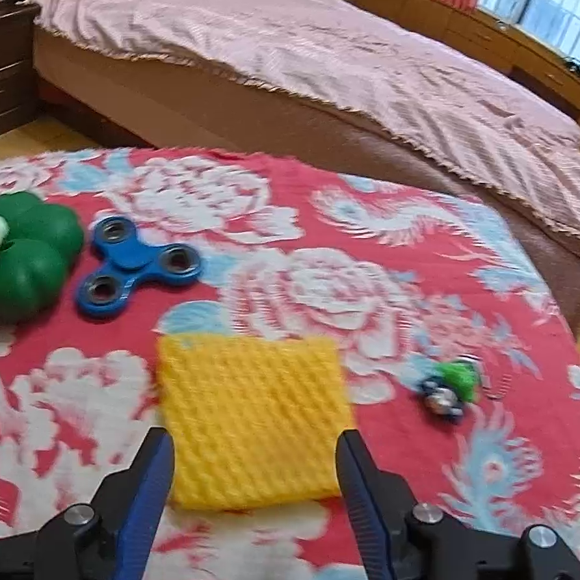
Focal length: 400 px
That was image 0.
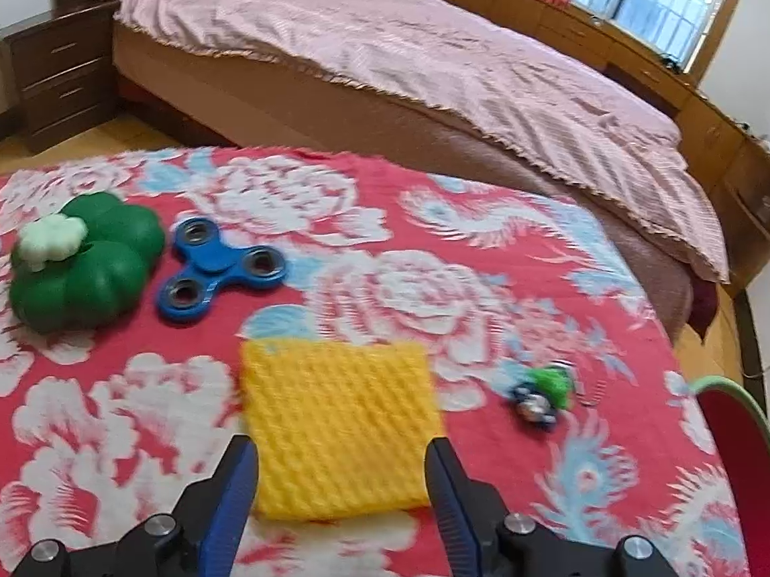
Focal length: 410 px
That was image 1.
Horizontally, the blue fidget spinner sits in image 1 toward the left.
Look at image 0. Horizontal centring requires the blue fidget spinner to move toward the right.
